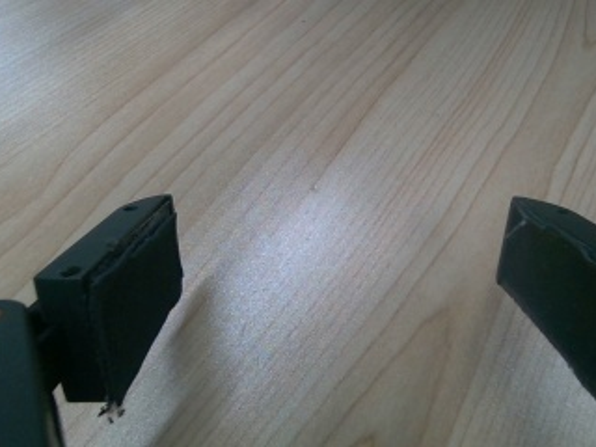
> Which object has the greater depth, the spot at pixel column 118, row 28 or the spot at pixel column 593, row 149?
the spot at pixel column 118, row 28
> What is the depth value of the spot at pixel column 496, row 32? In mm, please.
170 mm
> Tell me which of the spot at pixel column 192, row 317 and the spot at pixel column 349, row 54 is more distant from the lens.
the spot at pixel column 349, row 54
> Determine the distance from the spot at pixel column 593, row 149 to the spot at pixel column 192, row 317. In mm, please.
149 mm
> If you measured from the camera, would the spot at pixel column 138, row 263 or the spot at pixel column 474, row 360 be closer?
the spot at pixel column 138, row 263
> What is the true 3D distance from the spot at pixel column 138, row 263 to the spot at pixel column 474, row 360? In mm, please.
89 mm
